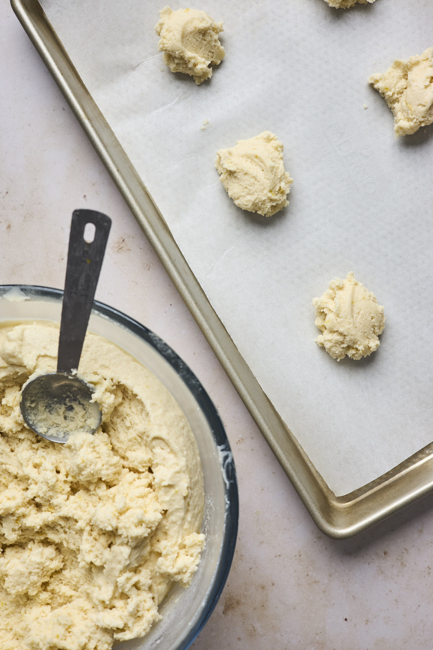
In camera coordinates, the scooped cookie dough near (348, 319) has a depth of 40.4 cm.
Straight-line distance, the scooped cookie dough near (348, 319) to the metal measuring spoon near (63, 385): 17.3 cm.
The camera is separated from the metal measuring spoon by 33.8 cm.
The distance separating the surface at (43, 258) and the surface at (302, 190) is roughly 16.8 cm.
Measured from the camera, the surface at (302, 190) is 42.0 cm away.
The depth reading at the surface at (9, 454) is 34.9 cm.
